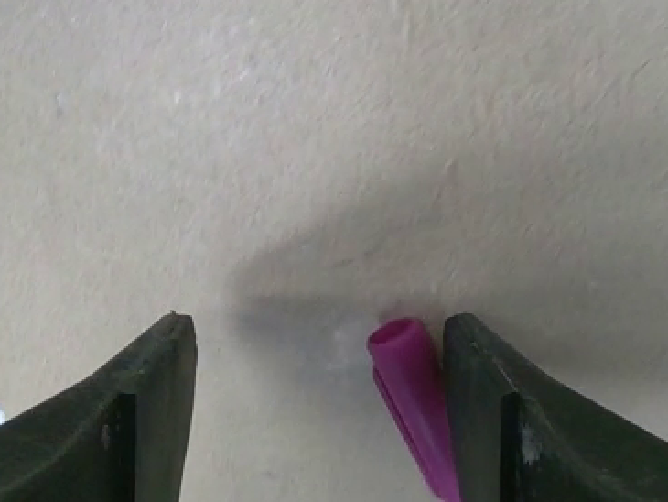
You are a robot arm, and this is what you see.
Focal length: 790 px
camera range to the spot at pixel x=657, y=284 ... 139 millimeters
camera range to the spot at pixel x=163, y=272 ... 163 millimeters
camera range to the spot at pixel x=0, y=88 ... 157 millimeters
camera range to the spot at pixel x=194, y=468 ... 180 millimeters
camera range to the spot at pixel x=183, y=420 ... 135 millimeters
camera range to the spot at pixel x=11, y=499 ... 66 millimeters
